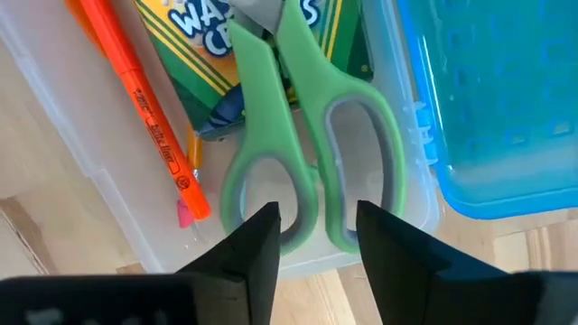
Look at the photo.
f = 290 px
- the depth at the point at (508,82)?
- 135 millimetres
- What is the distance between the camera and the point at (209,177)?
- 160 millimetres
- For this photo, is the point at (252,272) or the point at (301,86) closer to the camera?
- the point at (252,272)
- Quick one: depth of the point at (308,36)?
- 99 millimetres
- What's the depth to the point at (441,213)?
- 159 millimetres
